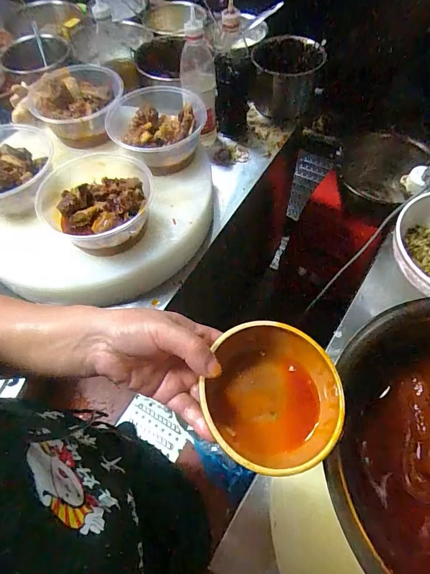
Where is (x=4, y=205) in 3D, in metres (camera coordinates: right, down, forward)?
(-0.331, -0.128, 0.561)

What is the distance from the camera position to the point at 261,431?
29.2 centimetres

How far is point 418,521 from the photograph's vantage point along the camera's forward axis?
363 millimetres

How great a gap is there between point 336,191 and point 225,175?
44.3 centimetres

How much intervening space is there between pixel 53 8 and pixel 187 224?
0.76 metres

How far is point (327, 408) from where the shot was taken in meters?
0.29

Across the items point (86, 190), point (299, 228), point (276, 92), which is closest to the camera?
point (86, 190)

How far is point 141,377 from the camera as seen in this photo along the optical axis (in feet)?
0.98

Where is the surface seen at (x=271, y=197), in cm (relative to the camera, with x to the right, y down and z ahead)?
(18.8, -29.9, 119.1)

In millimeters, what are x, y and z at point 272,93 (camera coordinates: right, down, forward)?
(128, -432, 797)

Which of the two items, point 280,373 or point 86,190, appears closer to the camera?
point 280,373

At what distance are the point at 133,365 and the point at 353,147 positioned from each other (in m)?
0.90

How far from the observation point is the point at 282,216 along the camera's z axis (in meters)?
1.24

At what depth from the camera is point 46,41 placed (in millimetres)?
885

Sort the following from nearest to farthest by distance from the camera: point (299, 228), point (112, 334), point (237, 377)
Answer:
1. point (112, 334)
2. point (237, 377)
3. point (299, 228)

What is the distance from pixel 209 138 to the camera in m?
0.77

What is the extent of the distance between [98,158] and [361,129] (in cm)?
64.9

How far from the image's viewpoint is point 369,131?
88.9cm

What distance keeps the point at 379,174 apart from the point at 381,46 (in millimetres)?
370

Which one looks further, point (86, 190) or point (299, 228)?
point (299, 228)

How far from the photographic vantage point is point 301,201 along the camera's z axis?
1159 millimetres

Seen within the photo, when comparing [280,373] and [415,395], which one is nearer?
[280,373]

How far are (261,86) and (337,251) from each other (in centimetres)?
63.4
